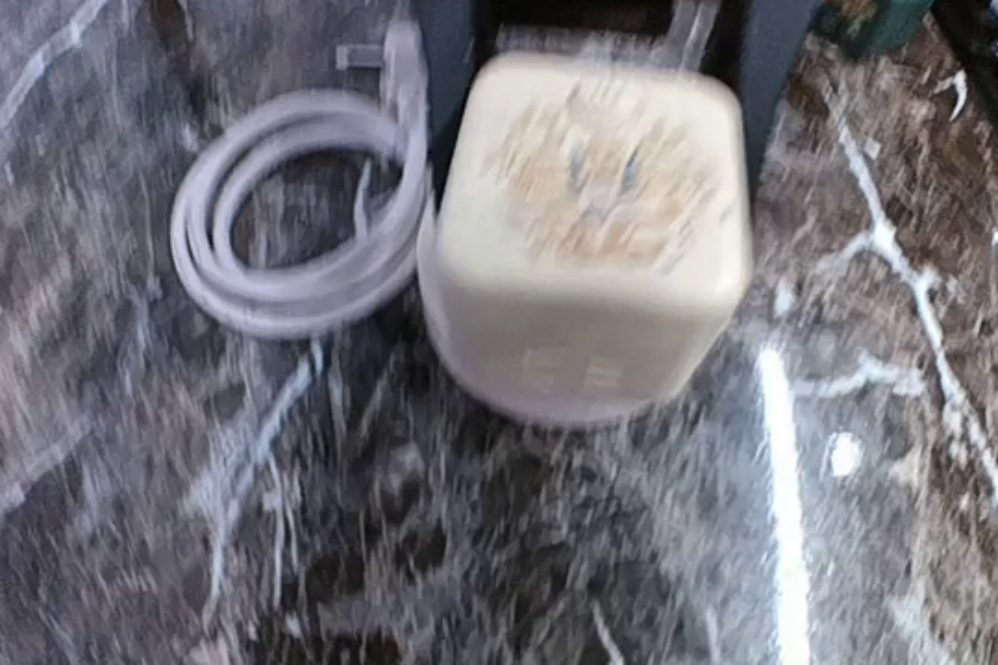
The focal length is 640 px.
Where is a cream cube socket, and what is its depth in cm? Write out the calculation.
Position in the image: (586, 265)
Edge pixels: (439, 225), (751, 265)
Span in pixels = sqrt((751 - 439)^2 + (265 - 225)^2) = 315 px
Actual span: about 5.6 cm
Depth = focal length * actual span / span in pixels = 640 * 5.6 / 315 = 11.4 cm
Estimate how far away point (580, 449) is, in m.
0.202
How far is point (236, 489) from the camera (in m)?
0.184
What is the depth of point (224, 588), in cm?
17.1
